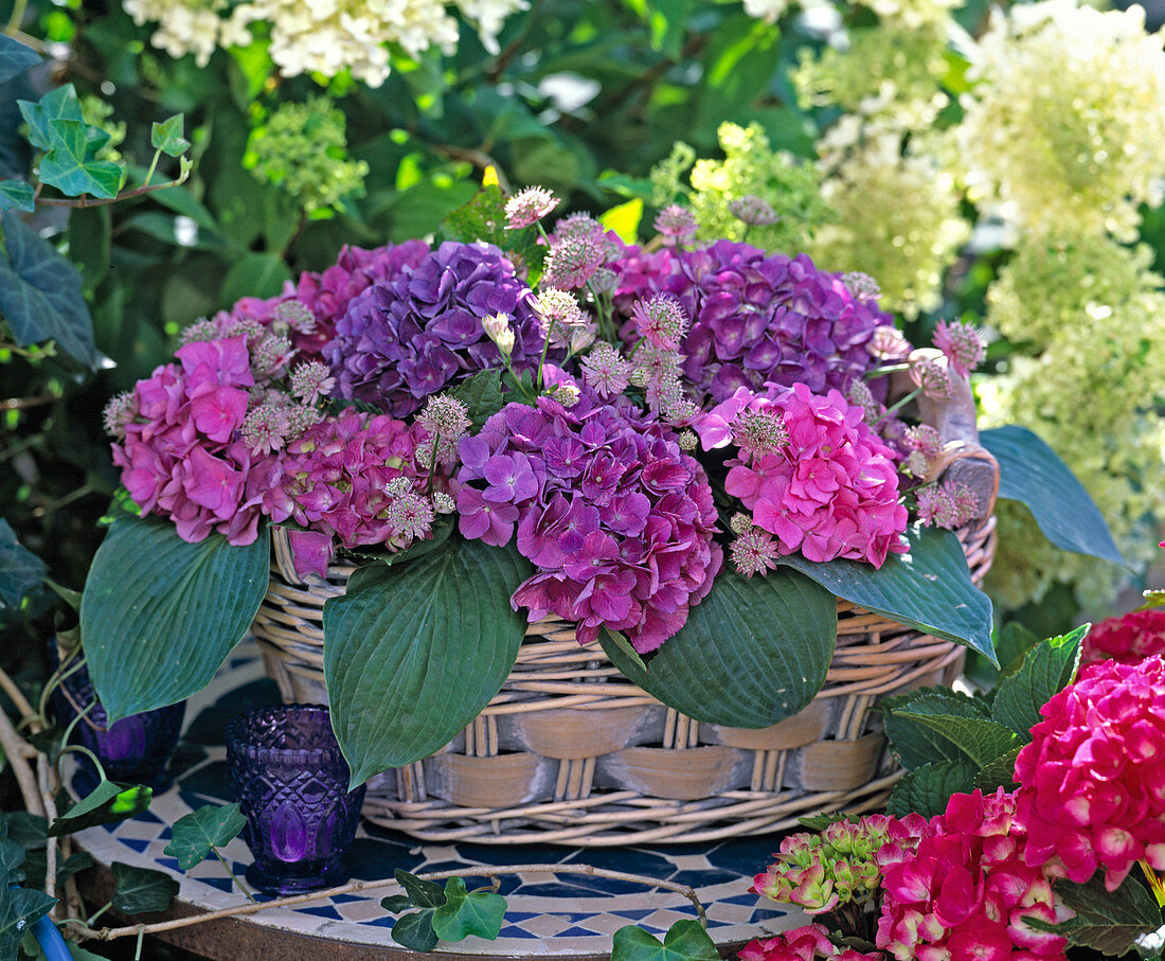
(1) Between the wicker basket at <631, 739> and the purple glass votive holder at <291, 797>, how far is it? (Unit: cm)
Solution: 18.2 centimetres.
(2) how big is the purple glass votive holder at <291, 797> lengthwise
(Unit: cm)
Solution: 9.5 centimetres.
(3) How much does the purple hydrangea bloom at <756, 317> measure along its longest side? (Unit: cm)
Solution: 14.7 centimetres.
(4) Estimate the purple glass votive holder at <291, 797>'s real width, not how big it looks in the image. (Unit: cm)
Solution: 6.3 centimetres.
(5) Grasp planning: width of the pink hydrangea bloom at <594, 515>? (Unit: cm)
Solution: 13.7 centimetres.
